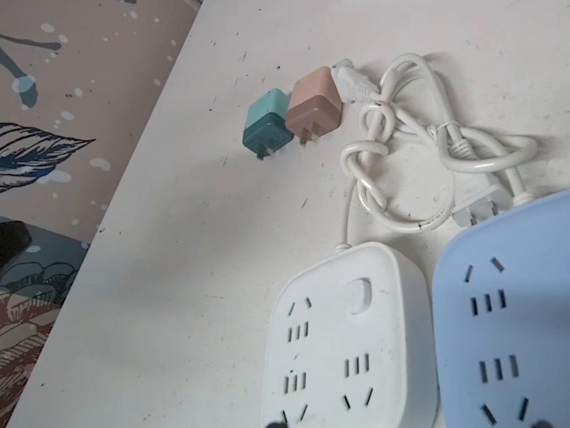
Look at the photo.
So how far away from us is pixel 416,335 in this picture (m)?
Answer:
0.194 m
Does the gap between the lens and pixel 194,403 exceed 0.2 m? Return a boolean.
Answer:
true
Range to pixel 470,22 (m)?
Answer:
0.270 m
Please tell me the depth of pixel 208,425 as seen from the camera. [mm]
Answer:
324 mm
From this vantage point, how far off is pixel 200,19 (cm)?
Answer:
75.6 cm
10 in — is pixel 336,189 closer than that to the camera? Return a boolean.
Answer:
false
